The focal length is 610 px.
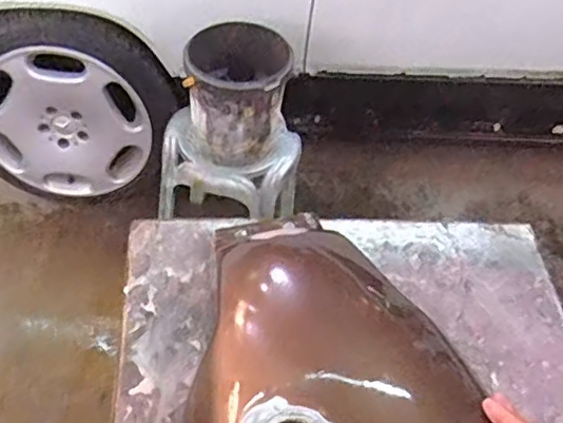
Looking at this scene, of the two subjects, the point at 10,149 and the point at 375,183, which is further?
the point at 375,183

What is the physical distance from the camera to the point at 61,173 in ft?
5.530

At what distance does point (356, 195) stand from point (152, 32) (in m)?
0.852

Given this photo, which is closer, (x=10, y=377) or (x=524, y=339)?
(x=524, y=339)

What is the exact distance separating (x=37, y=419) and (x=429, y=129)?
4.259ft

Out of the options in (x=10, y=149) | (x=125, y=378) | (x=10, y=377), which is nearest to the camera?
(x=125, y=378)

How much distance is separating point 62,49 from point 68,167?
34.5 cm

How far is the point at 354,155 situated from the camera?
1.943 metres

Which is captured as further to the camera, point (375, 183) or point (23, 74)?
point (375, 183)

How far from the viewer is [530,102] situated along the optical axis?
170.2cm

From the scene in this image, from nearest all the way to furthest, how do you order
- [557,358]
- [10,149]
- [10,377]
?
[557,358], [10,377], [10,149]

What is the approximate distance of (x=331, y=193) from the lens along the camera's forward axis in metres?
2.037

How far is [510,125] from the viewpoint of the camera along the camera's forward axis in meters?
1.743

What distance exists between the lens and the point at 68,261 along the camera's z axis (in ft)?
5.690

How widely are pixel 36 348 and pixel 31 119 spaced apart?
60.9 centimetres

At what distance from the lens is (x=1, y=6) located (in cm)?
147.4

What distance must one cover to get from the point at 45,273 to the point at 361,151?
1.006 meters

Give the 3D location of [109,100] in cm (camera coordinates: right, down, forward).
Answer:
(-44.1, -28.2, 155.9)

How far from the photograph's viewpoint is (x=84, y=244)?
1.781 meters

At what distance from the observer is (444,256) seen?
917 mm

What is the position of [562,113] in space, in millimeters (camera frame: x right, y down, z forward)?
(716, -245, 1734)

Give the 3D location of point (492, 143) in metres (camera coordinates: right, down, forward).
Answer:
(0.561, -0.175, 1.773)

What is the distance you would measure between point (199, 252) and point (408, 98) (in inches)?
42.14
